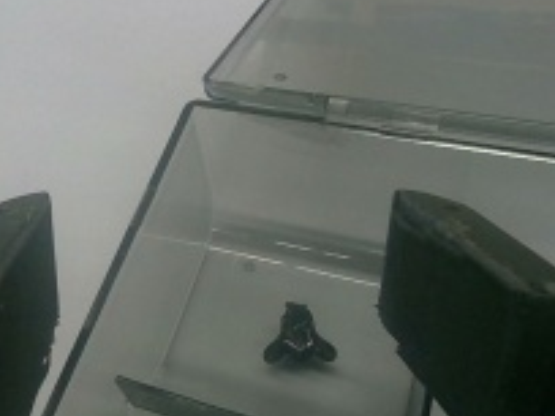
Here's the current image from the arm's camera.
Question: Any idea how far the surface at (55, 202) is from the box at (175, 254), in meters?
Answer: 0.060 meters

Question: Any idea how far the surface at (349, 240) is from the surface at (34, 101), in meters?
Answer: 0.122 meters

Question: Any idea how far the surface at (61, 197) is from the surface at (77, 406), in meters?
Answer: 0.091 meters

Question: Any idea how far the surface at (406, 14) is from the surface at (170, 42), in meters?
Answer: 0.082 meters

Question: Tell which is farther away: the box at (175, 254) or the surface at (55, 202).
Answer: the surface at (55, 202)

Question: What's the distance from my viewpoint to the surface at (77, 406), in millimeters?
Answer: 103 millimeters

